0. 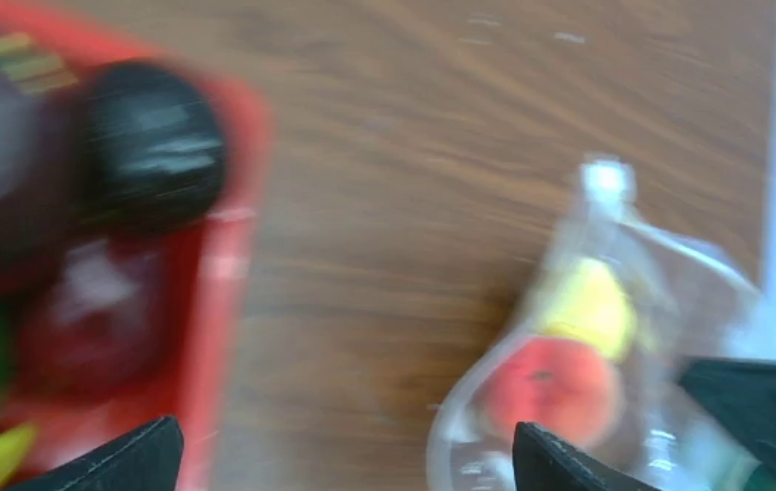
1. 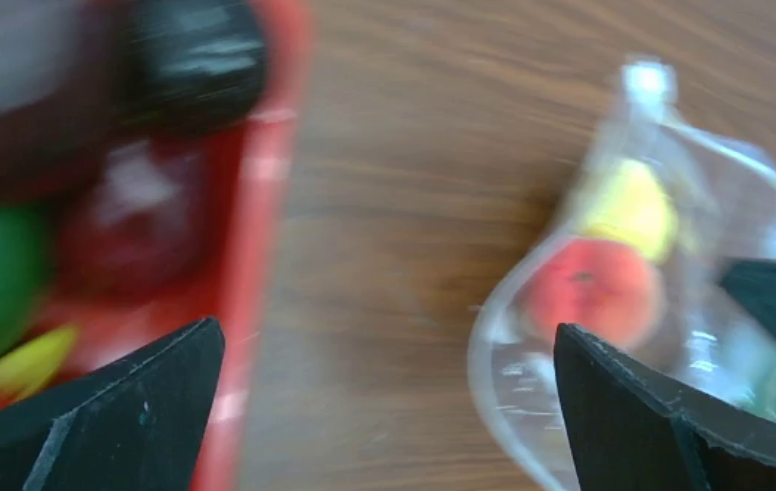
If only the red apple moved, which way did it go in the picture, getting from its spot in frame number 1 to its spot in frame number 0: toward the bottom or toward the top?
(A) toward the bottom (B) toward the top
A
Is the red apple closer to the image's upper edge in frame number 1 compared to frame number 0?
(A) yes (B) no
A
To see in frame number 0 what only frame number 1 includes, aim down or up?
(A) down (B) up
A
